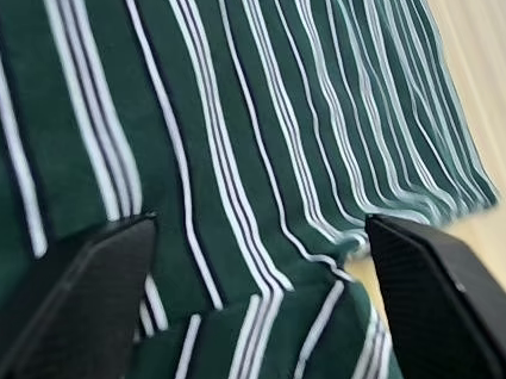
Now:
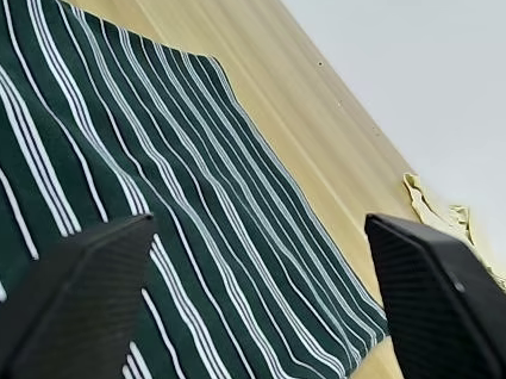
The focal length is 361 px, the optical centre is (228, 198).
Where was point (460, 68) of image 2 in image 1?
out of view
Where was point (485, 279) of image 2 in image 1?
on the gripper
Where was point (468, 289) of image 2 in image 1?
on the gripper
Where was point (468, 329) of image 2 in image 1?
on the gripper
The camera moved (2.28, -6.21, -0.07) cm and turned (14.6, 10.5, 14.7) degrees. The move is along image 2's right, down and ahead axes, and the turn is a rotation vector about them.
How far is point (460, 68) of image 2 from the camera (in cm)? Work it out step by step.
In image 1: out of view, so can't triangulate
Estimated depth ≈ 60.6 cm
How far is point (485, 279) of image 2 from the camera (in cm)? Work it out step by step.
In image 1: it moves with the camera, so can't triangulate
Estimated depth ≈ 6.3 cm
